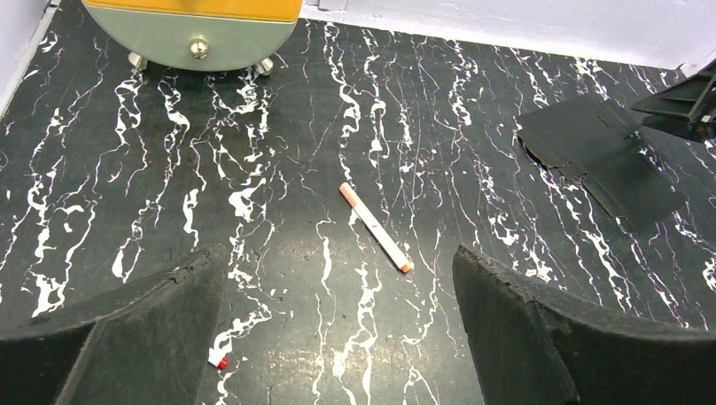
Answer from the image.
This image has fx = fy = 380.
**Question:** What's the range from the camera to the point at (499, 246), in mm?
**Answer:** 460 millimeters

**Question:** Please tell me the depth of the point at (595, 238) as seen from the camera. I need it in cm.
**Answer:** 50 centimeters

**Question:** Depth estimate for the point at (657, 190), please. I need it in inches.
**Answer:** 23 inches

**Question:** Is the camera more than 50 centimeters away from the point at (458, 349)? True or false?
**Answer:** False

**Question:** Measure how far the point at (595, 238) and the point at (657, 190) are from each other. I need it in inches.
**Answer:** 7 inches

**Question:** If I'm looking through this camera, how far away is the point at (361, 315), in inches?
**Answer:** 15 inches

